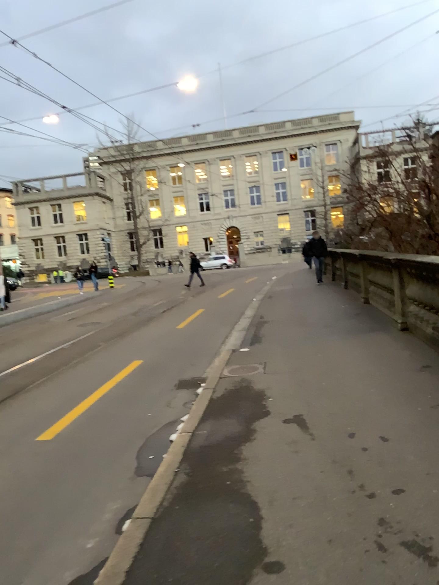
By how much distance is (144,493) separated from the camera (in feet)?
10.0

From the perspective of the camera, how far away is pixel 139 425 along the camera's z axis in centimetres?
459

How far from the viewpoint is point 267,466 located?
326cm

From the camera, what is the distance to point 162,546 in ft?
8.19

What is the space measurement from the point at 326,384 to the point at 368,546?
8.56 ft

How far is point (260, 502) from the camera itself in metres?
2.82

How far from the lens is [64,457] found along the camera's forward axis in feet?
13.5

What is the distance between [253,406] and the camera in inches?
177

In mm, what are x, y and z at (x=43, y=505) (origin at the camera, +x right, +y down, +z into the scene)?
(-1206, 1509, 3334)

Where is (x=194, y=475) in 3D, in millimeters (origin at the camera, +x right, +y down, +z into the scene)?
(-164, 1290, 3297)

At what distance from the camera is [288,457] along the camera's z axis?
335 cm

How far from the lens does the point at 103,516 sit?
3.09 meters

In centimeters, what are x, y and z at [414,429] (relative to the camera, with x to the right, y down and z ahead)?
(143, 105, 353)

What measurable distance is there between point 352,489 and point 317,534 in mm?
473
